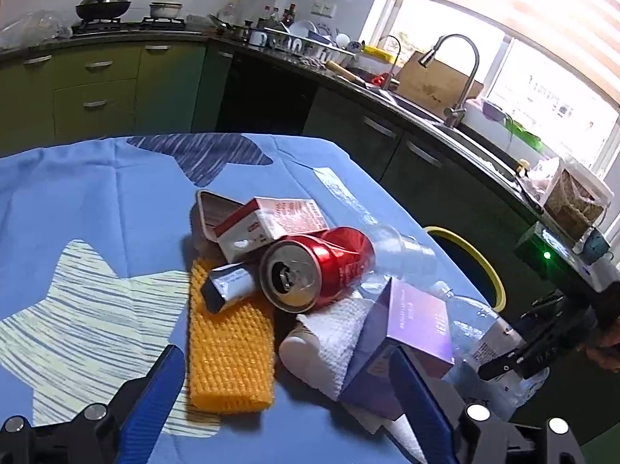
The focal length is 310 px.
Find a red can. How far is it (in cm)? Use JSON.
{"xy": [304, 271], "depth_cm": 22.4}
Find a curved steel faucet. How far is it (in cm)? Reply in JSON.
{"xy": [455, 114], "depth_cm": 102.6}
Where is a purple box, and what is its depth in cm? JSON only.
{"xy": [408, 316], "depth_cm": 20.2}
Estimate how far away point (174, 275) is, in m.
0.276
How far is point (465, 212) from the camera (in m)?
0.813
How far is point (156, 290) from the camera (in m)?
0.259
